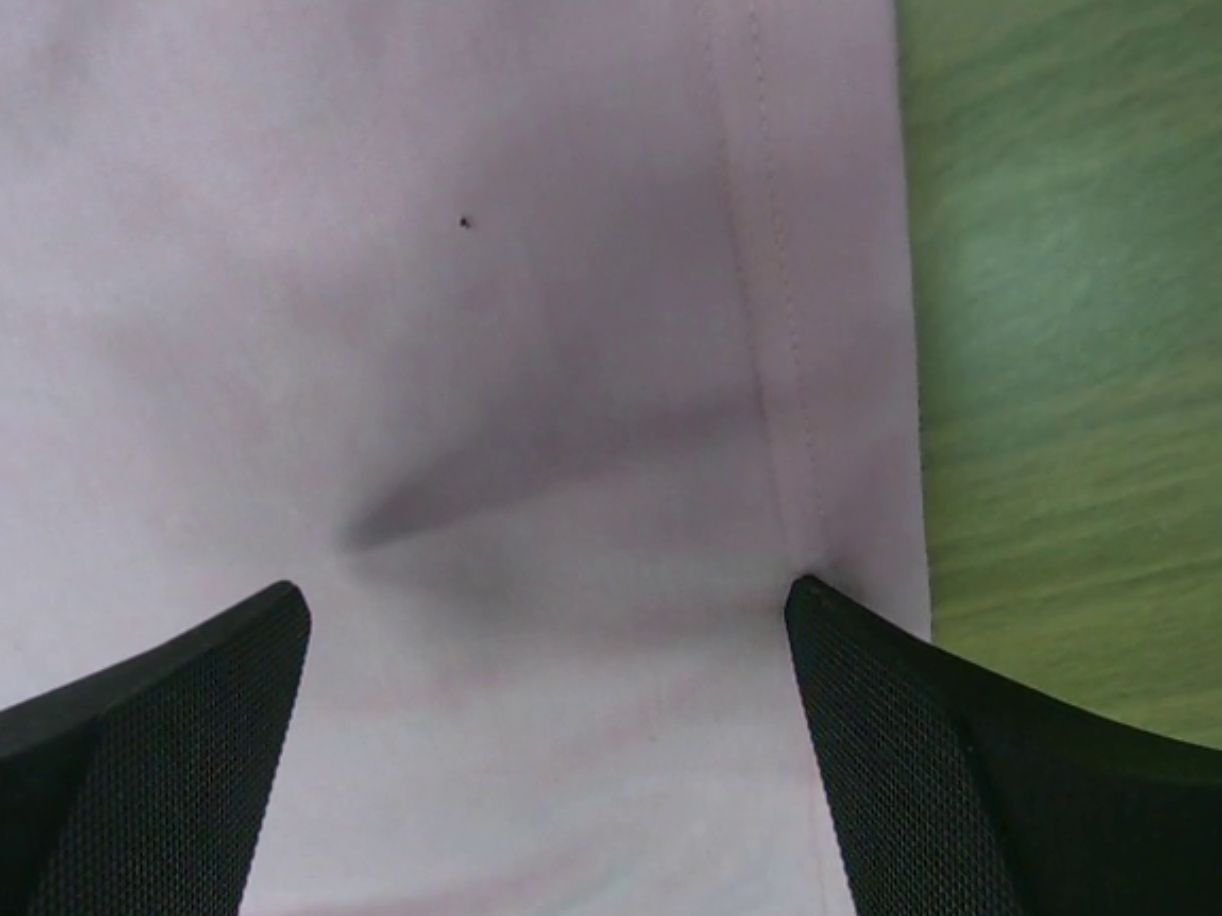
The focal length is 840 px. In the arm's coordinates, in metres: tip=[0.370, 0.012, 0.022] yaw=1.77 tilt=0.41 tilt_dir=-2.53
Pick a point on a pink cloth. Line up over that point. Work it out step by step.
Pink cloth: pixel (468, 304)
Where the gripper would land: (551, 570)
Error right in the picture ≈ -0.012 m
Error up in the picture ≈ 0.050 m
Picture right, in the arm's axes = (cos(yaw), sin(yaw)) = (cos(1.77), sin(1.77)) = (-0.198, 0.980)
Picture up, in the arm's axes = (-sin(yaw), cos(yaw)) = (-0.980, -0.198)
Move = error right * picture right + error up * picture up = -0.012 * (-0.198, 0.980) + 0.050 * (-0.980, -0.198) = (-0.047, -0.022) m
New position = tip + move = (0.370, 0.012) + (-0.047, -0.022) = (0.323, -0.010) m
Distance to move = sqrt((-0.047)^2 + (-0.022)^2) = 0.052 m
Lined up already (within 0.02 m)? 0.052 >= 0.02, so no
